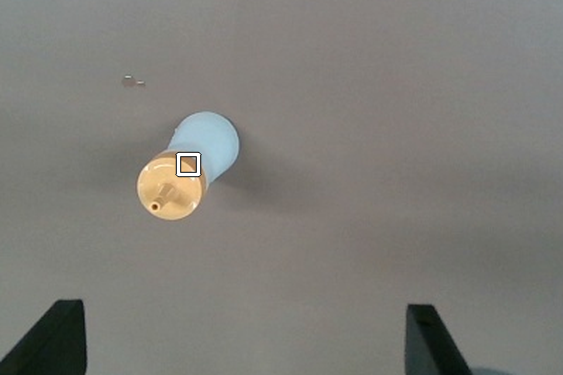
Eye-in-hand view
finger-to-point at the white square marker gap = 282 mm
